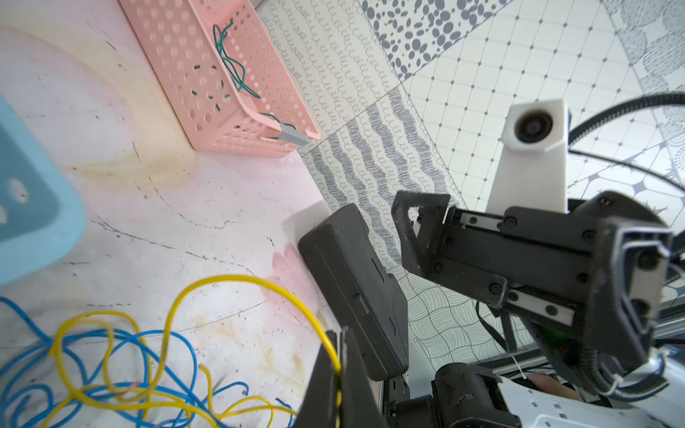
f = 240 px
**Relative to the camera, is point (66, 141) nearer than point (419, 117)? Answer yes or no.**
yes

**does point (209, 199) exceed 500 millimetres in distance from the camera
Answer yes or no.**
no

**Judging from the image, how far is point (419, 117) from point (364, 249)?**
around 312 millimetres

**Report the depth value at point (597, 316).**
around 105 millimetres

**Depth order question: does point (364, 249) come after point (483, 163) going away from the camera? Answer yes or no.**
no

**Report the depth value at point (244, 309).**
around 229 millimetres

